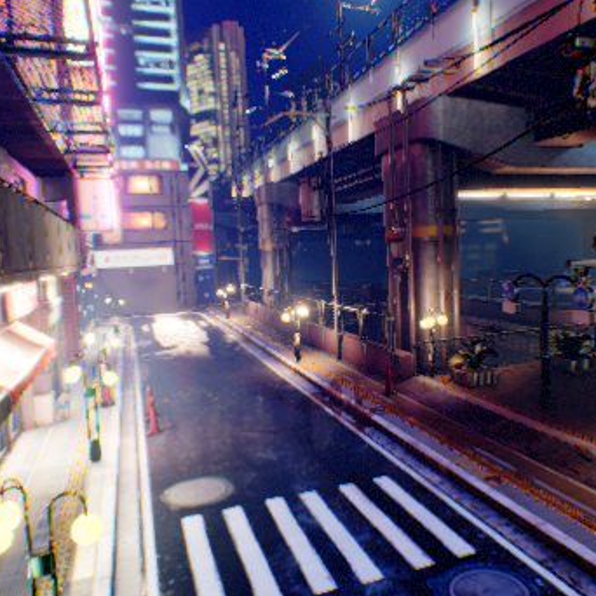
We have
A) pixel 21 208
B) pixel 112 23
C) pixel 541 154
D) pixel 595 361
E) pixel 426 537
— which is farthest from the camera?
pixel 112 23

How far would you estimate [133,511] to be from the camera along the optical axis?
10.7 metres

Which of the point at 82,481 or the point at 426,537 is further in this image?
the point at 82,481

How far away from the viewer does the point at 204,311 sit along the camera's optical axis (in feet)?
156

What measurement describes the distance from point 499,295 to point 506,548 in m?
38.1

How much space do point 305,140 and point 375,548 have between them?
87.8ft

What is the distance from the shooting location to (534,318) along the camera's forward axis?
26806 mm

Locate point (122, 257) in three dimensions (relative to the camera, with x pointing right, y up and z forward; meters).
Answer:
(-14.31, 3.45, 47.74)

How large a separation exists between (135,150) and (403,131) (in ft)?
204

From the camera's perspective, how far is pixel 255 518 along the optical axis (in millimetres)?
9996

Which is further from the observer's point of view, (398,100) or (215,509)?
(398,100)

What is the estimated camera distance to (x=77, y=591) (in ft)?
25.8

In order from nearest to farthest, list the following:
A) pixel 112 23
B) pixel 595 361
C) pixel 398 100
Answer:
pixel 595 361 → pixel 398 100 → pixel 112 23

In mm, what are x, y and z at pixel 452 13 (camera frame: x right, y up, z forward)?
(4876, 8921, 16994)

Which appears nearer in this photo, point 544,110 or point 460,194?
point 544,110

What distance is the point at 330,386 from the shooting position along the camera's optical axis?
1833 centimetres

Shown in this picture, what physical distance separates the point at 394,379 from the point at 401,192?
6634 mm

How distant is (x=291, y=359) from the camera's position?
23171 mm

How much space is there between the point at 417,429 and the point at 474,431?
137cm

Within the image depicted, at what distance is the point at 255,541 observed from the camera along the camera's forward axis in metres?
9.22

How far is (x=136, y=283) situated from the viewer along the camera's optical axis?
1905 inches

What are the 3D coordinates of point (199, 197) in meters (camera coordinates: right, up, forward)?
(-8.54, 8.98, 50.54)

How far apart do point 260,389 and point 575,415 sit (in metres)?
10.2
